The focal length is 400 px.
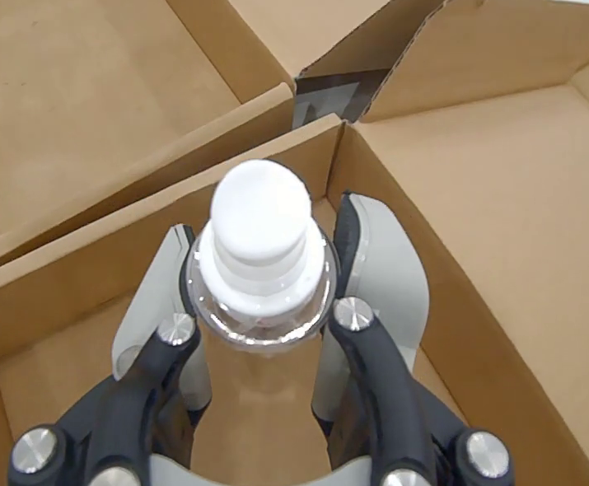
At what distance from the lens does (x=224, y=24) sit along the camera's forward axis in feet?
0.691

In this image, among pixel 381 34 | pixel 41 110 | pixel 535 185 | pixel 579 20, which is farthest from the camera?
pixel 41 110

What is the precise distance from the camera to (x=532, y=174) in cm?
19.8

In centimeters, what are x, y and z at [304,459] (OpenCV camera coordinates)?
(0.4, 10.4, 19.0)

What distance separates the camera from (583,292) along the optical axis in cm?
16.8

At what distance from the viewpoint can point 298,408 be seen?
7.75 inches

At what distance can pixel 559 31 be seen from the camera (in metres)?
0.213

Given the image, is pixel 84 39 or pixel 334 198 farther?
pixel 84 39

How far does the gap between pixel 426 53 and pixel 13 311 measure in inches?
8.28

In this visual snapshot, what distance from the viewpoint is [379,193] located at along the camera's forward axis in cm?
17.7

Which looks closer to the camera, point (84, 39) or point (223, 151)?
point (223, 151)

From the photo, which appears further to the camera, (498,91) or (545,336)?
(498,91)

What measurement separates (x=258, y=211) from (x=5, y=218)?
22.6 cm

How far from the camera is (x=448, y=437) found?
7.7 centimetres

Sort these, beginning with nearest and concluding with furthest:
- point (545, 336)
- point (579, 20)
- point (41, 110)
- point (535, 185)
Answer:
point (545, 336) < point (535, 185) < point (579, 20) < point (41, 110)

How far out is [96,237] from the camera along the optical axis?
15.5 centimetres

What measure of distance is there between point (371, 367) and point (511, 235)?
12.1 cm

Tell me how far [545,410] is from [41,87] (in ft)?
1.094

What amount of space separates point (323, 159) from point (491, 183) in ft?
0.258

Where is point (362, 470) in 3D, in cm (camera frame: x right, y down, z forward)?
(1.1, 3.7, 6.4)

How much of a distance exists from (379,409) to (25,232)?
6.13 inches

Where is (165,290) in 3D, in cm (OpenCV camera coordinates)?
(-3.4, 1.2, 10.2)

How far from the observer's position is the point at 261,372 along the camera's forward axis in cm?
20.2
